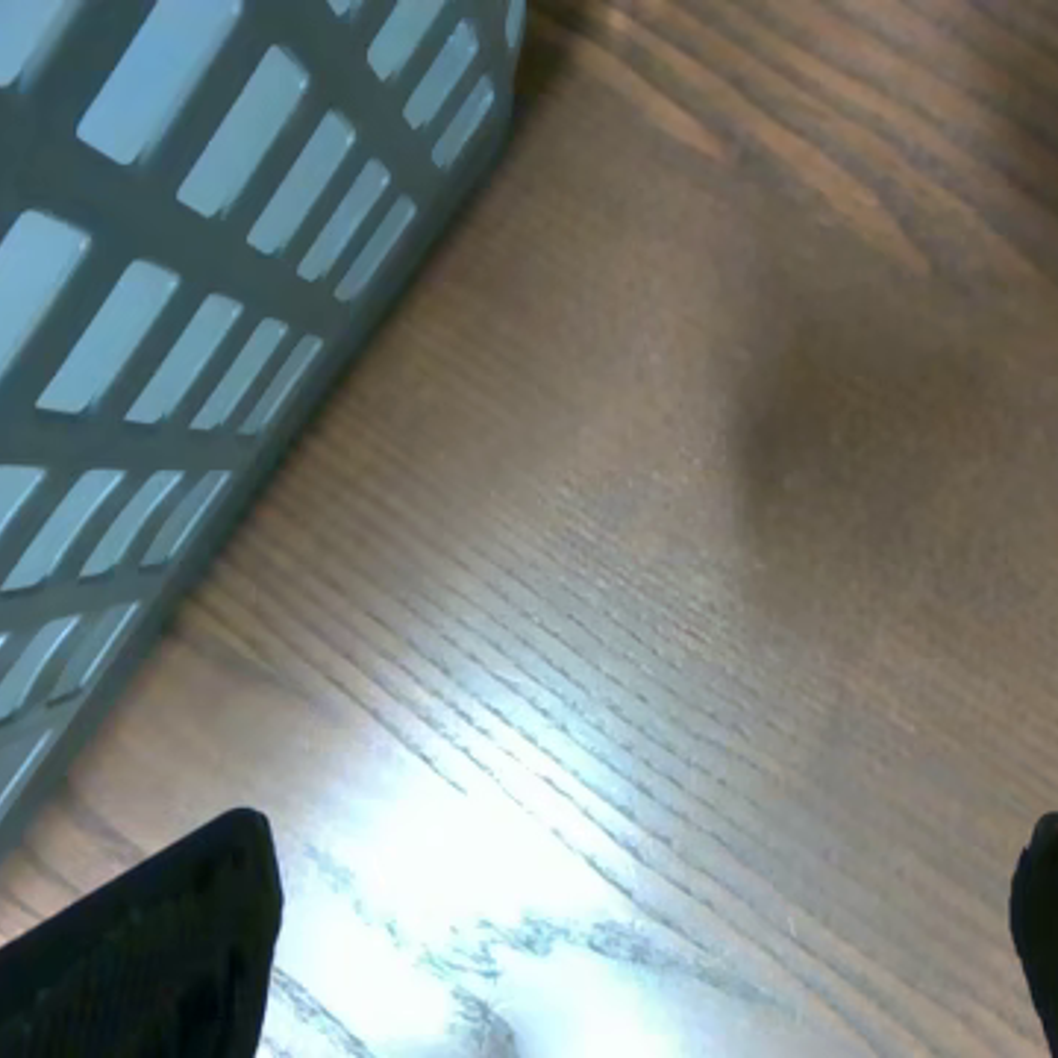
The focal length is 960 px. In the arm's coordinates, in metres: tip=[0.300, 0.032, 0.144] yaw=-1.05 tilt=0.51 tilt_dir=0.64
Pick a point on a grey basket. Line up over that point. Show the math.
Grey basket: at (74, 210)
Spot straight below the gripper: (672, 687)
Error right in the image ≈ -0.071 m
Error up in the image ≈ 0.074 m
Image right, in the arm's axes = (cos(yaw), sin(yaw)) = (cos(-1.05), sin(-1.05)) = (0.498, -0.867)
Image up, in the arm's axes = (-sin(yaw), cos(yaw)) = (0.867, 0.498)
Move = error right × image right + error up × image up = -0.071 × (0.498, -0.867) + 0.074 × (0.867, 0.498) = (0.029, 0.098) m
Goal = tip + move = (0.300, 0.032) + (0.029, 0.098) = (0.329, 0.130) m
Distance to move = √(0.029² + 0.098²) = 0.102 m
Lined up to begin with (within 0.02 m)? 0.102 ≥ 0.02, so no
